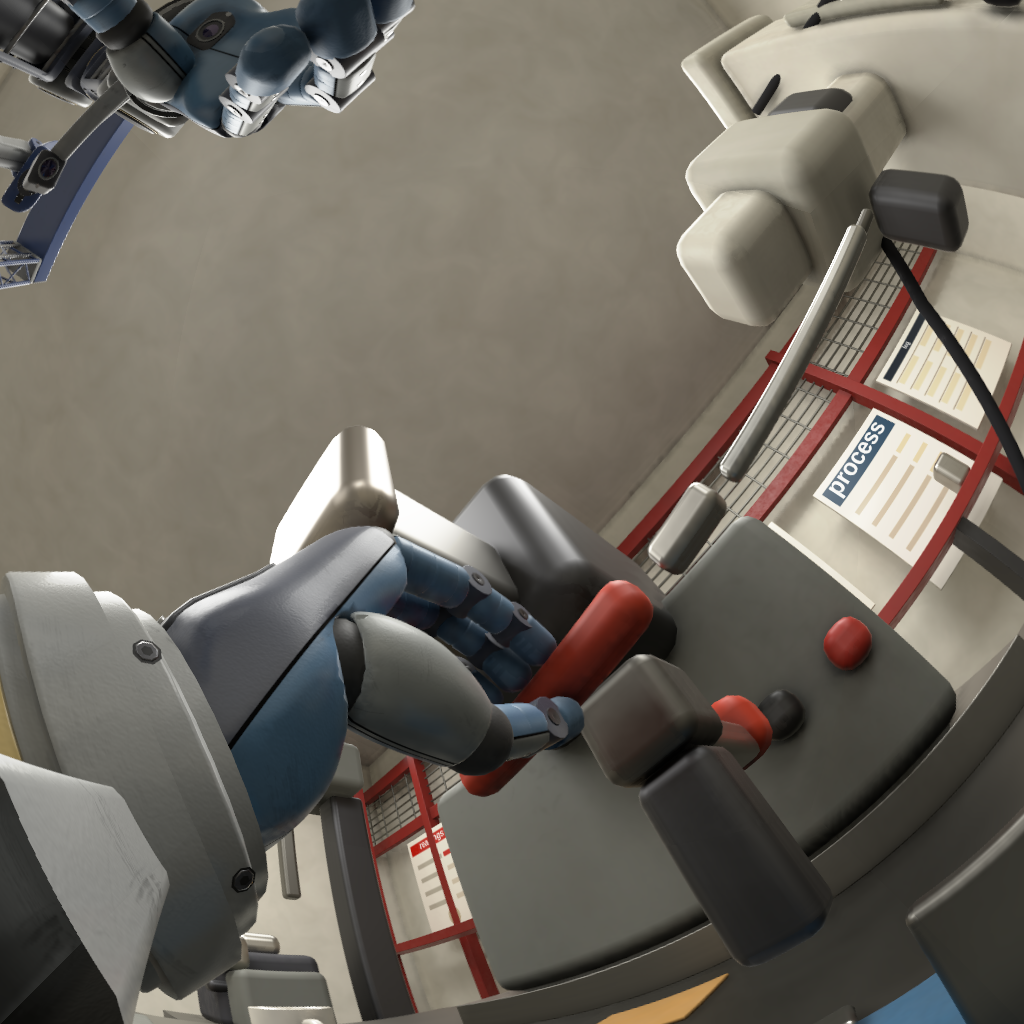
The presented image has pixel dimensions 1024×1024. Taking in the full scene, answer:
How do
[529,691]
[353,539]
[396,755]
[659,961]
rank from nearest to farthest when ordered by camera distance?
[353,539]
[529,691]
[659,961]
[396,755]

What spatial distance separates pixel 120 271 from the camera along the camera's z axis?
1.658 meters

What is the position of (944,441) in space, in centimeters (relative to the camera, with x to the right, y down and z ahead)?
(267.7, -43.6, 177.3)

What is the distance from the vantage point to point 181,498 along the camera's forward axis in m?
2.520

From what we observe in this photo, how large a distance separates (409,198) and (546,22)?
172.0 centimetres

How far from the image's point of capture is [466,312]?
2.637 meters

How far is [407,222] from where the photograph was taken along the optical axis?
2.219 metres

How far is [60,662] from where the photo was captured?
2.5cm

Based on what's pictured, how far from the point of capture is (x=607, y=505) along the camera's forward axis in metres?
3.842

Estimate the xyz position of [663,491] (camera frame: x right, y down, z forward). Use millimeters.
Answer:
(1300, -176, 3639)

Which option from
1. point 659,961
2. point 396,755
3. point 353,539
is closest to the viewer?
point 353,539

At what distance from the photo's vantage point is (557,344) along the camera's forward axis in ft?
9.678

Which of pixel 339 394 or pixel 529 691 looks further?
pixel 339 394

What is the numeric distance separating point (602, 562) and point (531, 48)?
131.79 inches

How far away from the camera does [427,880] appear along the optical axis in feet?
9.569

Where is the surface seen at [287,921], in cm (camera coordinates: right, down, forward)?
(-200.3, 365.3, 235.2)

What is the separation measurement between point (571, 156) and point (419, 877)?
231.04 inches

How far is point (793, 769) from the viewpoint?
32.5 centimetres

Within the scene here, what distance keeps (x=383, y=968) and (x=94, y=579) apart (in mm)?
3491

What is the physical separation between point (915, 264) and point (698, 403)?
8.290 ft

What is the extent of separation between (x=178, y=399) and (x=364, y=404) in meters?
1.287

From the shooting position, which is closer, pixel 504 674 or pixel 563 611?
pixel 504 674

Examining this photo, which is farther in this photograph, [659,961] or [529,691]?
[659,961]
